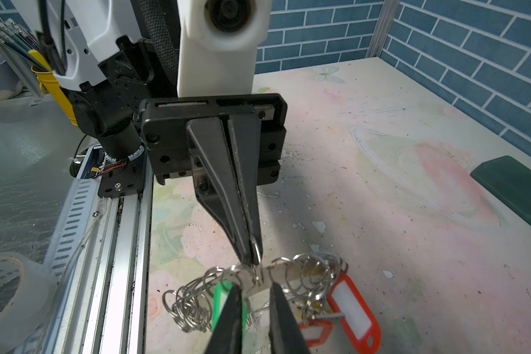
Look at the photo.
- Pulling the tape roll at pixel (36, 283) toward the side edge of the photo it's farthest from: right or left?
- Right.
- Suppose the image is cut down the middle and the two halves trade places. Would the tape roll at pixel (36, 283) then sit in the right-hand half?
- Yes.
